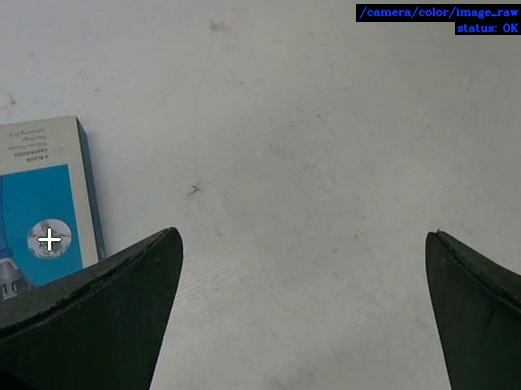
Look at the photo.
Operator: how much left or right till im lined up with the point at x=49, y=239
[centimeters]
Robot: 19 centimetres left.
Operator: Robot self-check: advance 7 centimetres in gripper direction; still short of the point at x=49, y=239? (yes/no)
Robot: Yes.
